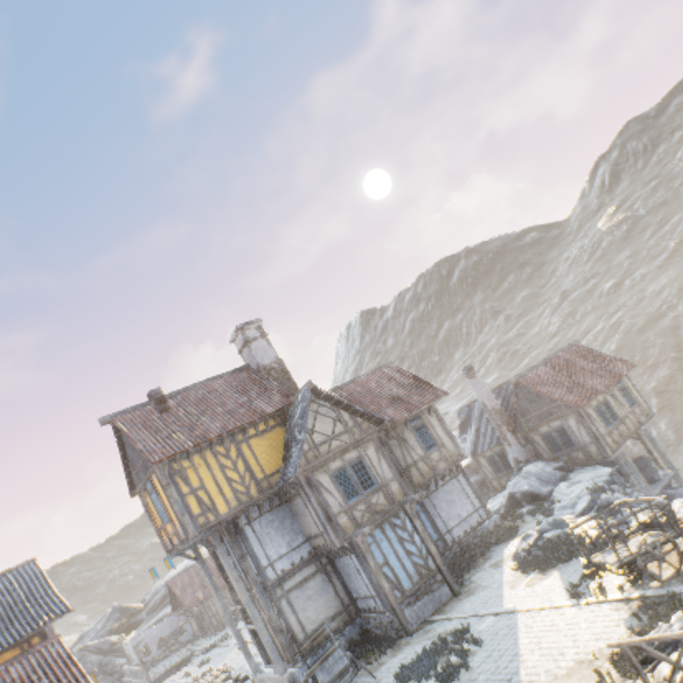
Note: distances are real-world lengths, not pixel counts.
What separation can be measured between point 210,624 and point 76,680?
30023 mm

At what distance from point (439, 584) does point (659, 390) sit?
43.9 meters

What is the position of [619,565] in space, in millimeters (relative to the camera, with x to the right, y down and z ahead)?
(6770, 5556, 12840)

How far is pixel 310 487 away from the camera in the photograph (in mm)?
19807

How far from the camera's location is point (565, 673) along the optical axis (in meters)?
11.3

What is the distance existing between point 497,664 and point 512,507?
1485 centimetres

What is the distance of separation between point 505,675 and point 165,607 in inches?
2257

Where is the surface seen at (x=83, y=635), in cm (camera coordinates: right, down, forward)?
(-3102, 3560, 5974)

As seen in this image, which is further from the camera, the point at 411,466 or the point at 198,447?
the point at 411,466

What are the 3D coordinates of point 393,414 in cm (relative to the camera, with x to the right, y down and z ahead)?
(234, 355, 2428)

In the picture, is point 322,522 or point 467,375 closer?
point 322,522

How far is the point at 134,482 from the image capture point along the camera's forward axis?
22244 millimetres

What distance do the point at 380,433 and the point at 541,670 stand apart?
1146 centimetres

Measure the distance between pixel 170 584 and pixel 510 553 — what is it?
117ft

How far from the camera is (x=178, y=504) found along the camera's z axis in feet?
61.8

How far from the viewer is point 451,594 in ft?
66.7

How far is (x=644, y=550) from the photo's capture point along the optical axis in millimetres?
13076

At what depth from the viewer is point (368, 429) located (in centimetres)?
2213

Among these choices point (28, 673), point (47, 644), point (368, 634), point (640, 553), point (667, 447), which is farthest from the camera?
point (667, 447)

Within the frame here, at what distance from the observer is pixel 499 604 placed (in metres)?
17.0

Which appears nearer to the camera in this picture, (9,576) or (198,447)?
(198,447)

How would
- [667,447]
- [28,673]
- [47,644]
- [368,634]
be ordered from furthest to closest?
[667,447] > [368,634] > [47,644] > [28,673]

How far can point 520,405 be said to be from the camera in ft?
102
